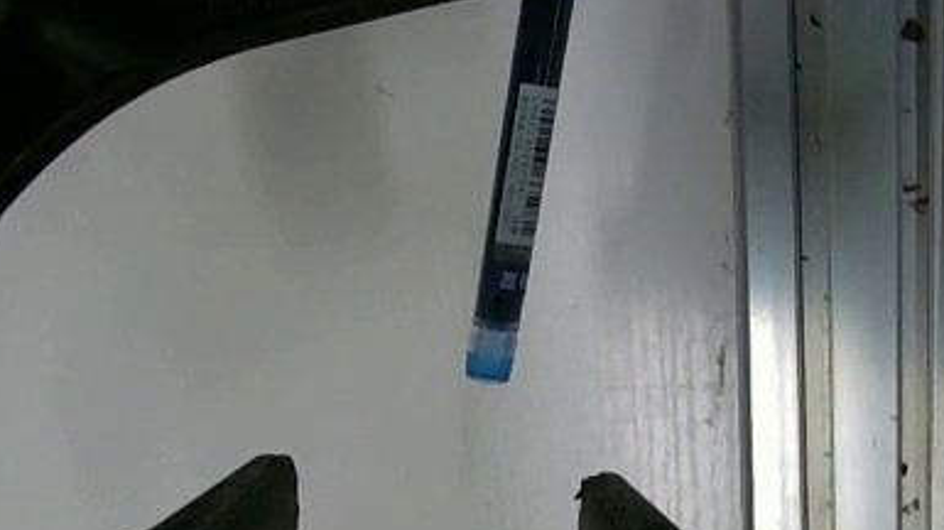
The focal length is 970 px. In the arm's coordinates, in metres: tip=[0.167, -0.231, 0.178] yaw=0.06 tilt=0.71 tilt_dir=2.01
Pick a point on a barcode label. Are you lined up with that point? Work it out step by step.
Barcode label: at (538, 99)
Going straight down, the gripper lands at: (621, 313)
Gap right in the image ≈ 0.005 m (as if seen from straight overhead; perspective puts the point's pixel left of the landing spot)
Gap up in the image ≈ 0.059 m
Image right, in the arm's axes = (cos(yaw), sin(yaw)) = (cos(0.06), sin(0.06)) = (0.998, 0.060)
Image up, in the arm's axes = (-sin(yaw), cos(yaw)) = (-0.060, 0.998)
Move = gap right × image right + gap up × image up = 0.005 × (0.998, 0.060) + 0.059 × (-0.060, 0.998) = (0.001, 0.059) m
Target = tip + move = (0.167, -0.231) + (0.001, 0.059) = (0.168, -0.172) m
Length of the move = √(0.001² + 0.059²) = 0.059 m
Lined up (within 0.02 m)? 0.059 ≥ 0.02, so no
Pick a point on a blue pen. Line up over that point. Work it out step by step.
Blue pen: at (550, 1)
Going straight down, the gripper lands at: (621, 313)
Gap right in the image ≈ 0.007 m (as if seen from straight overhead; perspective puts the point's pixel left of the landing spot)
Gap up in the image ≈ 0.076 m
Image right, in the arm's axes = (cos(yaw), sin(yaw)) = (cos(0.06), sin(0.06)) = (0.998, 0.060)
Image up, in the arm's axes = (-sin(yaw), cos(yaw)) = (-0.060, 0.998)
Move = gap right × image right + gap up × image up = 0.007 × (0.998, 0.060) + 0.076 × (-0.060, 0.998) = (0.002, 0.076) m
Target = tip + move = (0.167, -0.231) + (0.002, 0.076) = (0.169, -0.155) m
Length of the move = √(0.002² + 0.076²) = 0.076 m
Lined up before moving (within 0.02 m)? 0.076 ≥ 0.02, so no
